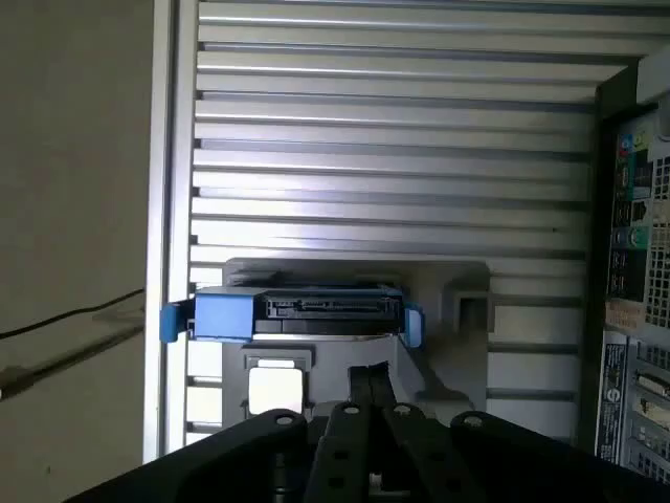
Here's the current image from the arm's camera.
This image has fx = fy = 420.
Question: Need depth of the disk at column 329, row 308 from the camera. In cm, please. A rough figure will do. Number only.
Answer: 19

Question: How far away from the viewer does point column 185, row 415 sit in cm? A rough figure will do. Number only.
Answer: 35

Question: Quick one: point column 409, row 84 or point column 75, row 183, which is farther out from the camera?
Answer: point column 75, row 183

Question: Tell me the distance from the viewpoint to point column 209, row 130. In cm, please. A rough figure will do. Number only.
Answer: 35

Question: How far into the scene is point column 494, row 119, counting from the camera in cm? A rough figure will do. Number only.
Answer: 35

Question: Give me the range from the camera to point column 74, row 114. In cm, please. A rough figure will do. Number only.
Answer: 117

